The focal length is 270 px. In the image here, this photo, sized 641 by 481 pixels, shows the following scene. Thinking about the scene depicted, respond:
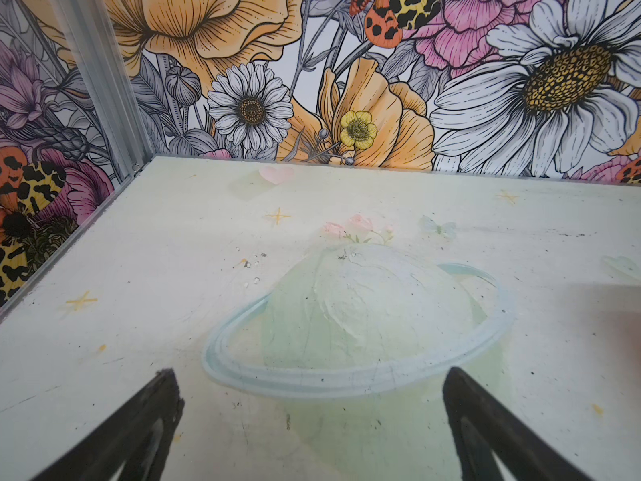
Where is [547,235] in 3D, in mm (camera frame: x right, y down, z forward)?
(276, -6, 331)

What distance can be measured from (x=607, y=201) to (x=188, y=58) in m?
0.624

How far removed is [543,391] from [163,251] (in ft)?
1.120

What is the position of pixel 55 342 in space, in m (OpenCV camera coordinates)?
(-0.198, 0.071, 0.199)

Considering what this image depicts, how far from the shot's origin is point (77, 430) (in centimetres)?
16.3

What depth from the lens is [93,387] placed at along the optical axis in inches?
7.09

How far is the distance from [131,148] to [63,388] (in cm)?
33.8

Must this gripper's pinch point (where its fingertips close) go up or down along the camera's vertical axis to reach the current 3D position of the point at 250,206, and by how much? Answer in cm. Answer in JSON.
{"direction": "up", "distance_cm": 8.8}

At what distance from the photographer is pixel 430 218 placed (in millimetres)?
337

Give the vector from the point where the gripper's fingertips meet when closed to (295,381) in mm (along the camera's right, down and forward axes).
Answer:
(-16, 44, 95)

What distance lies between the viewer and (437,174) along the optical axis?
410 mm

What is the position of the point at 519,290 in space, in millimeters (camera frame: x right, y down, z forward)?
(194, 46, 266)

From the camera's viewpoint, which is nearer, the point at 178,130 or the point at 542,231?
the point at 542,231

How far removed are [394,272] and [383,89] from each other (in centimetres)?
25.5

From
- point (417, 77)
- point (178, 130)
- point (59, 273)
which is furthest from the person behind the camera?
point (178, 130)

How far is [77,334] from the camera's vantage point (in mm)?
205

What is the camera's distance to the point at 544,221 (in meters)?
0.352

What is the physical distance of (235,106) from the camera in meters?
0.397

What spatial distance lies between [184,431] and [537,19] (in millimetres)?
534

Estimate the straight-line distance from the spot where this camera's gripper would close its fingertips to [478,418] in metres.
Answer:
0.050

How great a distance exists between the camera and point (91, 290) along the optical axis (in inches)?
9.19

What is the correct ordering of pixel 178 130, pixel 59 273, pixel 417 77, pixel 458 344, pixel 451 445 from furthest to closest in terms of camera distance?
pixel 178 130 → pixel 417 77 → pixel 59 273 → pixel 458 344 → pixel 451 445

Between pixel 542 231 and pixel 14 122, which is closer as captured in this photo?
pixel 14 122

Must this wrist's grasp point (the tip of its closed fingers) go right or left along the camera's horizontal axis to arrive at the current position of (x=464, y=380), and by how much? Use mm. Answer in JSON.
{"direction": "right", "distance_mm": 48}

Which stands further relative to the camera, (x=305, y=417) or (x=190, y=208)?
(x=190, y=208)

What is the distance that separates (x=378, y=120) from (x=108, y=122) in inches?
15.20

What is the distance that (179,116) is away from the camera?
1.332 ft
